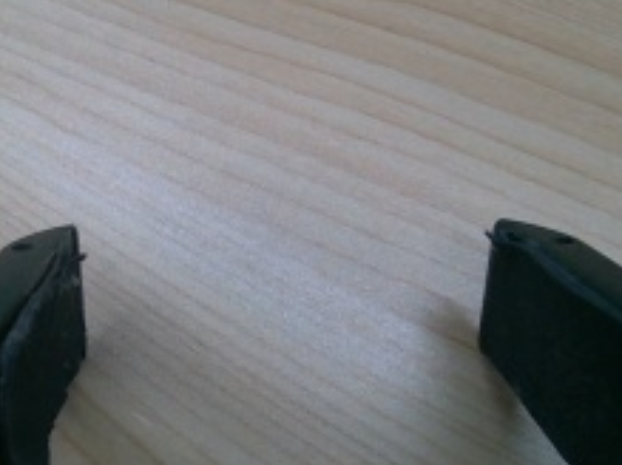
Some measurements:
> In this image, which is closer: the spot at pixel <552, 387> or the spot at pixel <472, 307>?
The spot at pixel <552, 387>.
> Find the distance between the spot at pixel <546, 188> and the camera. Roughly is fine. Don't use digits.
One hundred thirty-one millimetres.
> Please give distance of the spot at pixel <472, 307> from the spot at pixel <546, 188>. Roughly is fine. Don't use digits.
Thirty-two millimetres.
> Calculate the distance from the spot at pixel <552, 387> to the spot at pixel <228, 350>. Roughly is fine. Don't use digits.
Fifty-one millimetres.
